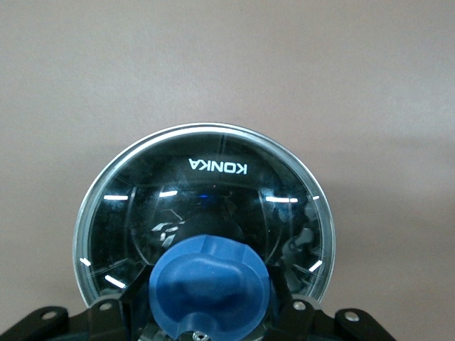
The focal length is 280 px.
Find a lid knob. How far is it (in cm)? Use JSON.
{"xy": [210, 284], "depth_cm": 13.5}
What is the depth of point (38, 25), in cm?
24.0
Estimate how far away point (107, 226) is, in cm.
17.9
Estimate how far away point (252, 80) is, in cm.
26.0
